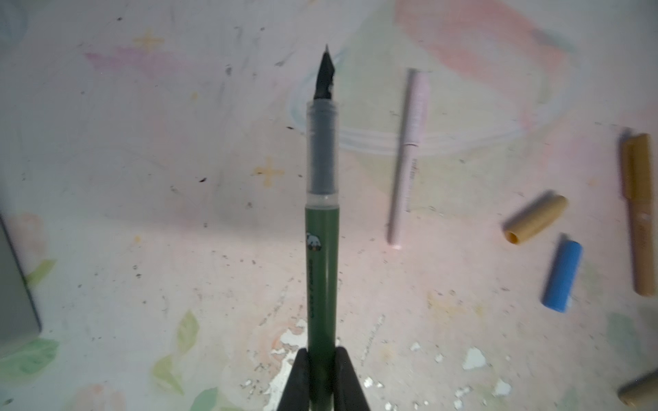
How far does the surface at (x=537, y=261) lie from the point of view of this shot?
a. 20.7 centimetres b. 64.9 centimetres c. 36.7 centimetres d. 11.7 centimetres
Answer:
a
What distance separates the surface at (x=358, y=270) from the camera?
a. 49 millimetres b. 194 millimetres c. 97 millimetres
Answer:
b
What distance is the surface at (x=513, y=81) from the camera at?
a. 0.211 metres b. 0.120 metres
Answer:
a
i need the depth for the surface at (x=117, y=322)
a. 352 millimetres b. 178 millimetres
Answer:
b
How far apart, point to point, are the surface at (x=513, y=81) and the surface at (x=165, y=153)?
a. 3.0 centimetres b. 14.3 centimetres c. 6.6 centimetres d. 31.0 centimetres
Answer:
d
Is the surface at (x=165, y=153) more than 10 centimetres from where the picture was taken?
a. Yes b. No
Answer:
a
